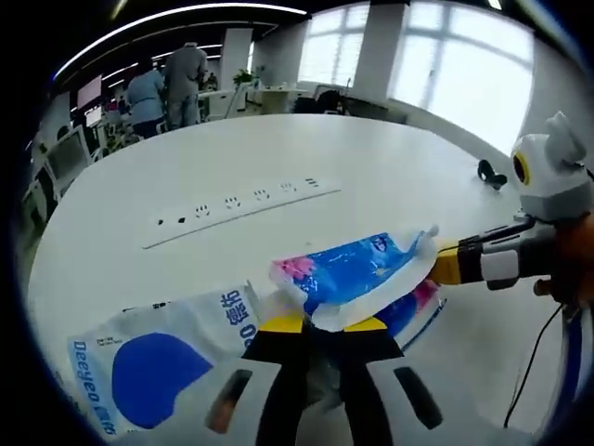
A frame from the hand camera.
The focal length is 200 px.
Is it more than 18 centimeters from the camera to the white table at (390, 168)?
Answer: Yes.
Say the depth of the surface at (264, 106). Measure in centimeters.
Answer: The estimated depth of the surface at (264, 106) from the camera is 275.5 centimeters.
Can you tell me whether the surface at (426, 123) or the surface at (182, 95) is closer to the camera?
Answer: Checking the surface at (426, 123) against the surface at (182, 95), the one with less depth is the surface at (182, 95).
